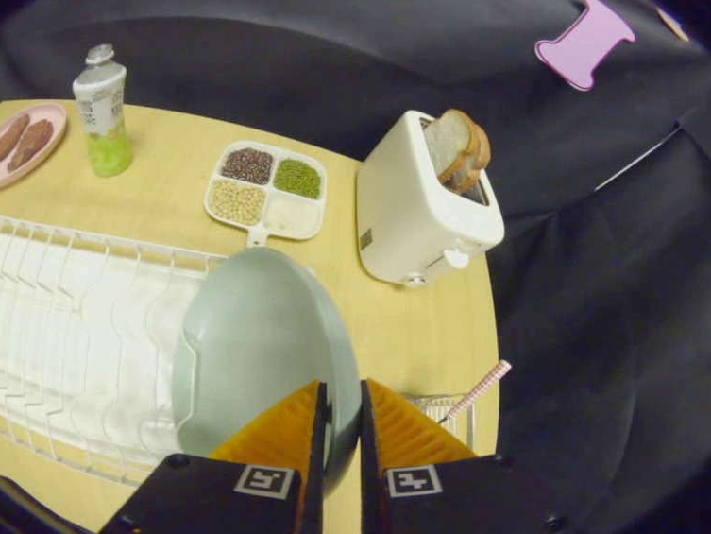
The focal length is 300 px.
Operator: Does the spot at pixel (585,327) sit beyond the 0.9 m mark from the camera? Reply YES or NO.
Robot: NO
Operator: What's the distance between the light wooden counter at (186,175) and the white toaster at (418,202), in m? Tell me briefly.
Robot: Looks like 0.333 m.
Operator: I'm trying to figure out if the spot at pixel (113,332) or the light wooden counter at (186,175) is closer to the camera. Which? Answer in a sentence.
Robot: The nearer one is the spot at pixel (113,332).
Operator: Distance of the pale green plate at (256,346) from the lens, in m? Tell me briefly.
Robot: Approximately 0.212 m.
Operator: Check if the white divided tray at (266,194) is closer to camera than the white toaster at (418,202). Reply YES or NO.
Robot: NO
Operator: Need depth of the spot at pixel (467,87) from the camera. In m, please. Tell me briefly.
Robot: Approximately 0.423 m.
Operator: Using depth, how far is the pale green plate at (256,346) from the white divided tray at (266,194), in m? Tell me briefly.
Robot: Around 0.290 m.
